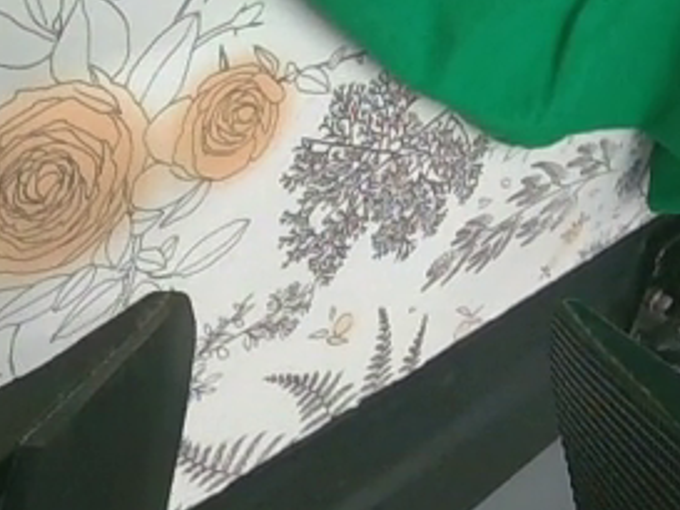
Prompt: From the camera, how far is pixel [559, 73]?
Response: 26.9 cm

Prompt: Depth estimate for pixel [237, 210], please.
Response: 21.4 cm

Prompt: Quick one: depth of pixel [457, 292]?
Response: 31.5 cm

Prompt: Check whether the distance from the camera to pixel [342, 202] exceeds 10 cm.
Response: yes

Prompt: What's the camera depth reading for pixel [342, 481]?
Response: 32.6 cm

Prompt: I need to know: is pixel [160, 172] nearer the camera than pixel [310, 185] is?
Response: yes

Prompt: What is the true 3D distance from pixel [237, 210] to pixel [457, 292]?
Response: 12.0 cm

